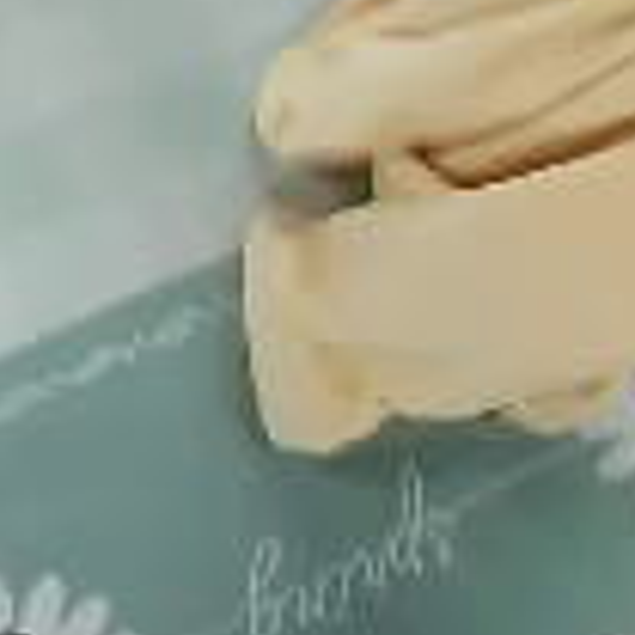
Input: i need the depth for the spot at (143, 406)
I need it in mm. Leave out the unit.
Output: 563
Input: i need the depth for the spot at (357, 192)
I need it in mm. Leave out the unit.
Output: 604
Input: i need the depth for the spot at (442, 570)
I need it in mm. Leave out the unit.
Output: 573
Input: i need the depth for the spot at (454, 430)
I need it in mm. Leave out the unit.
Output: 588
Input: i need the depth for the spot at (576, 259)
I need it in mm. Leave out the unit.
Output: 500
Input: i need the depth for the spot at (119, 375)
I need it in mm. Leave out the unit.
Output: 564
